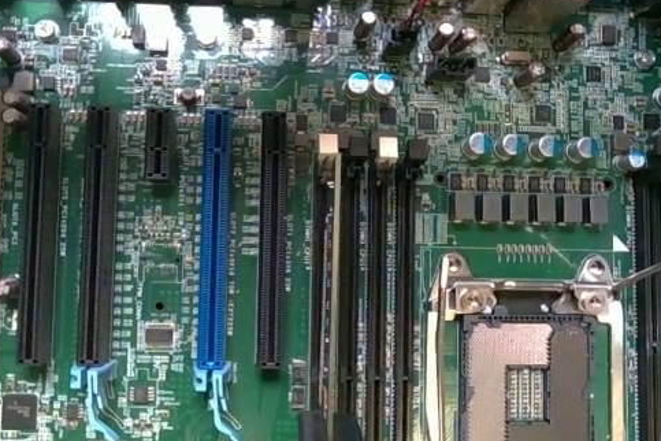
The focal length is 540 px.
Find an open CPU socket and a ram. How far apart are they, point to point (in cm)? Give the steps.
Open CPU socket: pixel (528, 393), depth ≈ 20.0 cm
Ram: pixel (335, 306), depth ≈ 19.5 cm
Difference in the image plane ≈ 8.0 cm
Depth difference = 20.0 − 19.5 = 0.5 cm
Straight-line distance = √(difference in the image plane² + depth difference²) = √(8.0² + 0.5²) = 8.0 cm
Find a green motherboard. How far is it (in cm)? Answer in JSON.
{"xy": [164, 248], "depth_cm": 19.6}
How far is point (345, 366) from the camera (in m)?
0.20
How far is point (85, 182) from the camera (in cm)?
18.6
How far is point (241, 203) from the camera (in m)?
0.20
